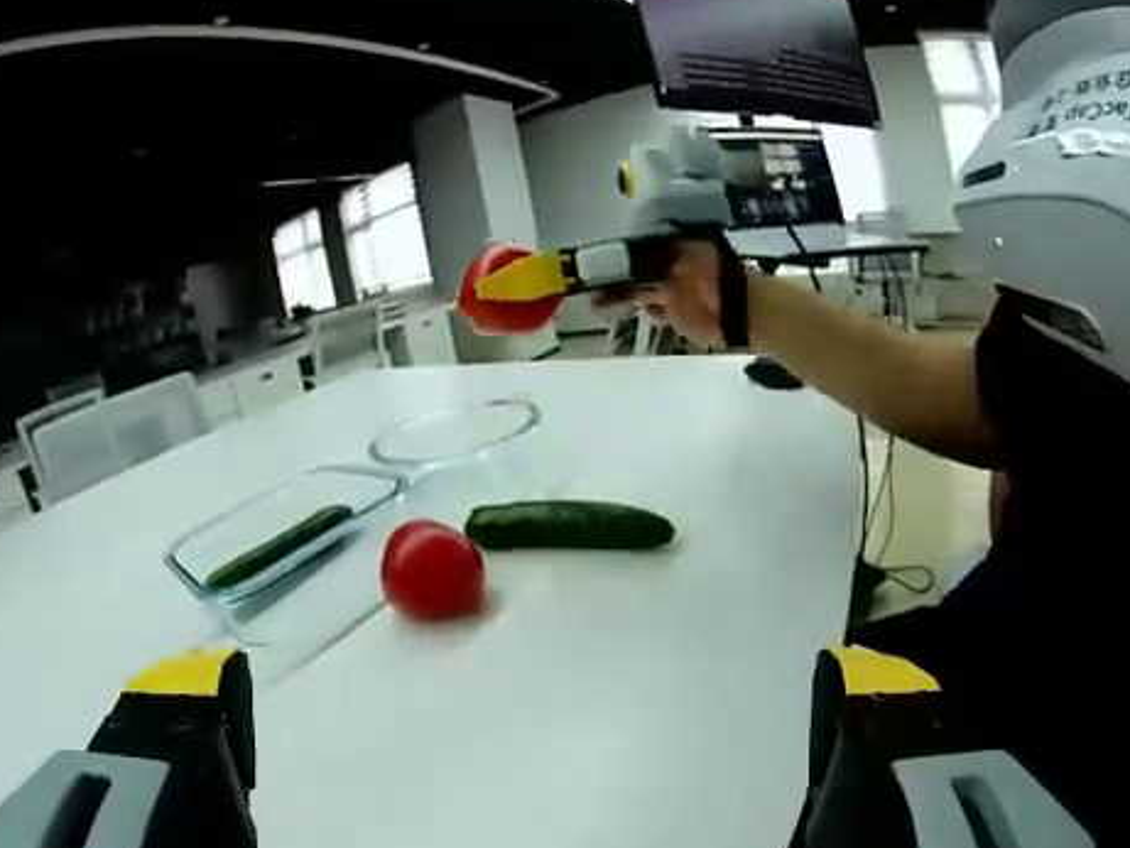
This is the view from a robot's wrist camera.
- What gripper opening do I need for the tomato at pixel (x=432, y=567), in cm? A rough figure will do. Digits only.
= 6
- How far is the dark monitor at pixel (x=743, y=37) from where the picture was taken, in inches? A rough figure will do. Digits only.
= 28
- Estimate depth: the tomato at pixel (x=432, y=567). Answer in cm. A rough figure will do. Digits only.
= 30
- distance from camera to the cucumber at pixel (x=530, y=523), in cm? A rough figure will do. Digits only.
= 37
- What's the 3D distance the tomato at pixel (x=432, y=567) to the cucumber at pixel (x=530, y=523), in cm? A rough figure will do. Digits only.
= 9
